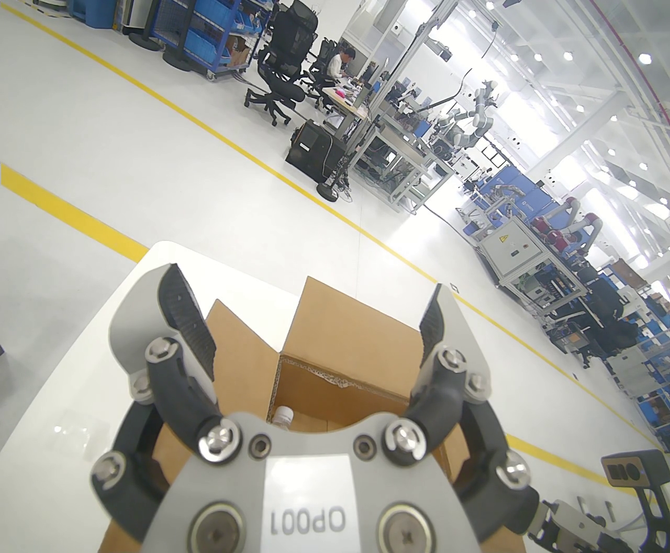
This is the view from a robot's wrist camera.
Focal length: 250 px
Depth to the spot at pixel (310,379), please.
Answer: 0.37 meters.
What's the depth of the spot at pixel (533,100) in this frame?
Answer: 5.51 meters.
I need to know if the spot at pixel (325,156) is closer than 1.1 meters to the camera. Answer yes or no.
Answer: No.
I'm trying to tell which is farther from the camera, the spot at pixel (564,233) or the spot at pixel (563,151).
Answer: The spot at pixel (563,151).
Please give distance of the spot at pixel (533,100) from the spot at pixel (310,379).
Answer: 8.42 meters.
